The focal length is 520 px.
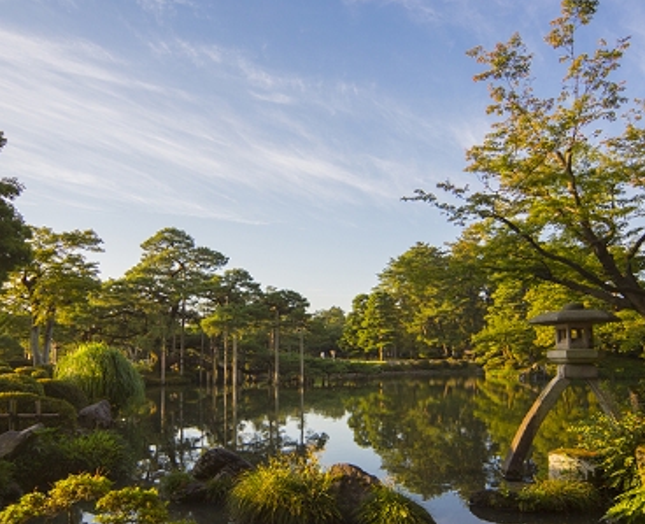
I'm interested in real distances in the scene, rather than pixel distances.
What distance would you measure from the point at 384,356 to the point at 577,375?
3772cm

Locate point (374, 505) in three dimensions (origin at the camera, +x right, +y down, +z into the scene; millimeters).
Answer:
(686, 3277, 6764)

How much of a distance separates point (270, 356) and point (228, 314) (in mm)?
8806

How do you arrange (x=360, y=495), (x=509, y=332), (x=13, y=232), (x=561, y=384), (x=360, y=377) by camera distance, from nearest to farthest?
(x=360, y=495) → (x=561, y=384) → (x=13, y=232) → (x=509, y=332) → (x=360, y=377)

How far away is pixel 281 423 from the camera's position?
1689cm

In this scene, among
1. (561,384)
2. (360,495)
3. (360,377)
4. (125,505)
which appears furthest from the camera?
(360,377)

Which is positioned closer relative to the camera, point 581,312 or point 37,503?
point 37,503

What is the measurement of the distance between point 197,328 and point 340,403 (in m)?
15.2

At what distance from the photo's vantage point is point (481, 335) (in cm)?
3097

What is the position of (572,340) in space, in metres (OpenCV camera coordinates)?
(4.21, 1.39, 9.15)

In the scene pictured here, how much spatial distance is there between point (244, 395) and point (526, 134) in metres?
19.0

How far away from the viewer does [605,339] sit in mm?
22282

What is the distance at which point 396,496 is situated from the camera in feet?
22.4

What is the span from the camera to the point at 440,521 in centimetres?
720

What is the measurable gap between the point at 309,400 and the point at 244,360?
38.3 ft

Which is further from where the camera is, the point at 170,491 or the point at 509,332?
the point at 509,332

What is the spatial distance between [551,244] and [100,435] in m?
10.5

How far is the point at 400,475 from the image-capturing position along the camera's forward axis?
9898 mm

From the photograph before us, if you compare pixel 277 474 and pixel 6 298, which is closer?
pixel 277 474

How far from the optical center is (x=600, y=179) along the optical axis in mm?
11394

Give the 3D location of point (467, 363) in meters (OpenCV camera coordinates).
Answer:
(11.94, 8.70, 44.08)

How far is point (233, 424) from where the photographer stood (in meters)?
16.3

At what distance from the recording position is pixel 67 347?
24.6m
